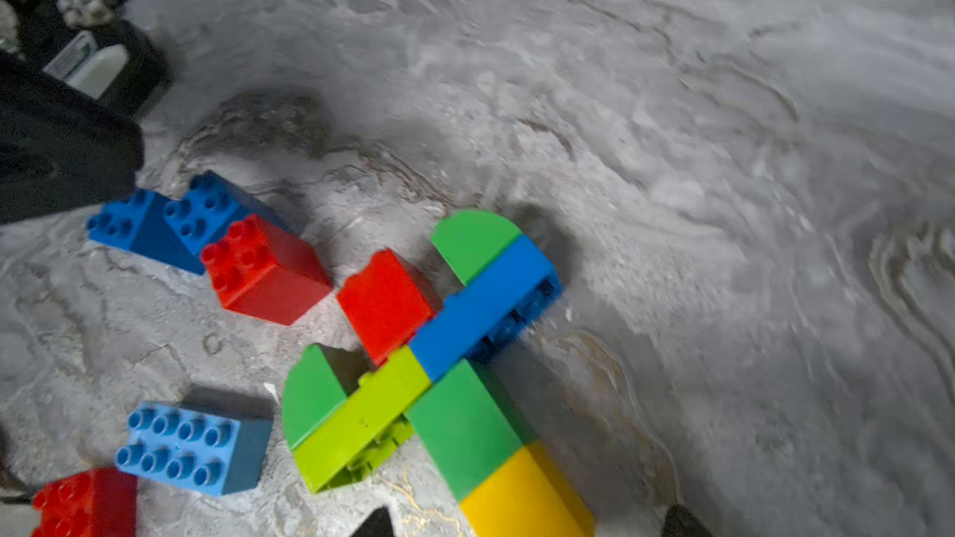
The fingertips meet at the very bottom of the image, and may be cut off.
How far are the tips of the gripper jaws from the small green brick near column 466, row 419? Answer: Approx. 6.2 centimetres.
